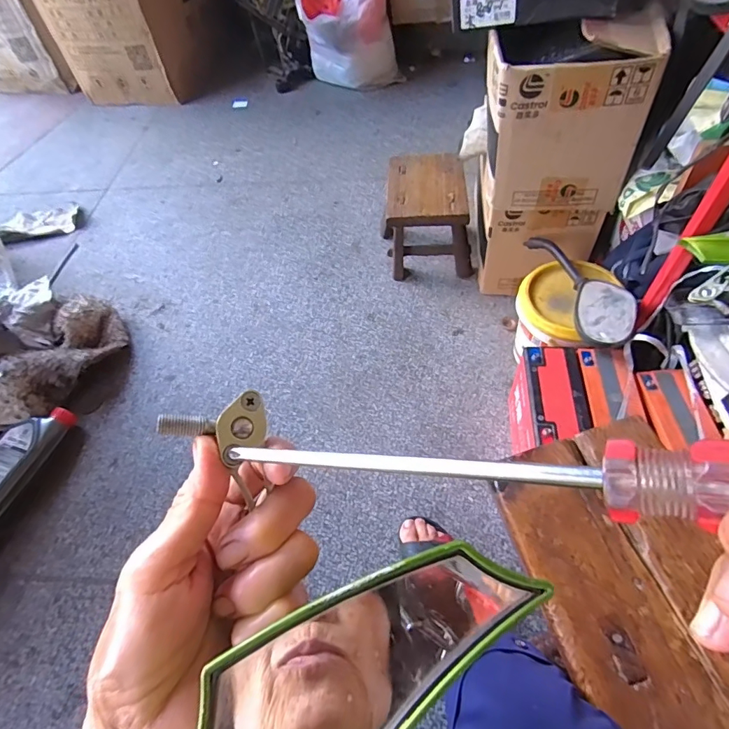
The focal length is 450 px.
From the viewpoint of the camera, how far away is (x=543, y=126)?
65.5 cm

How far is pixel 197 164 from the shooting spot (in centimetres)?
141.6

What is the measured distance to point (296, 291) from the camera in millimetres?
1067

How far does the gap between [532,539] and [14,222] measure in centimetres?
152.7

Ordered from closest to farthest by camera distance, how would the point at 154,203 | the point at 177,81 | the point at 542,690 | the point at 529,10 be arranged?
the point at 542,690
the point at 529,10
the point at 154,203
the point at 177,81

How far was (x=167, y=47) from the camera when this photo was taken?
1531 mm

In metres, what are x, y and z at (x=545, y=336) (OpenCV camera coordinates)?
(0.300, -0.047, 0.743)

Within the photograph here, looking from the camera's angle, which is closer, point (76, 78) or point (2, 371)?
point (2, 371)

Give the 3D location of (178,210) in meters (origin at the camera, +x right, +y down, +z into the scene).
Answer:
(-0.542, -0.446, 1.303)

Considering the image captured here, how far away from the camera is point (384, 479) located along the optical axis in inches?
31.06

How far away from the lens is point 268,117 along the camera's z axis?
60.99 inches

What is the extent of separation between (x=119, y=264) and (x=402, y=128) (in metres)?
0.94

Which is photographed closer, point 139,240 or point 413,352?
point 413,352

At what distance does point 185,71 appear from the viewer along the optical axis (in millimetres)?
1620

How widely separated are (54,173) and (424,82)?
1.28m

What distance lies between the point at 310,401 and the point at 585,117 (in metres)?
0.65

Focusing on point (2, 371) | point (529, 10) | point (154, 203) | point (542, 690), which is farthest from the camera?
point (154, 203)

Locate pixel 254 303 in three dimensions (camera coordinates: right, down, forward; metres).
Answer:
(-0.261, -0.143, 1.060)

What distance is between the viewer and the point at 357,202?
48.18 inches

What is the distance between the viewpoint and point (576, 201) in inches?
29.26

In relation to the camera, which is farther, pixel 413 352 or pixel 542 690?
pixel 413 352

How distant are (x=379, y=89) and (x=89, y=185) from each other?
101.4cm

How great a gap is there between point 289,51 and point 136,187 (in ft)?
2.52
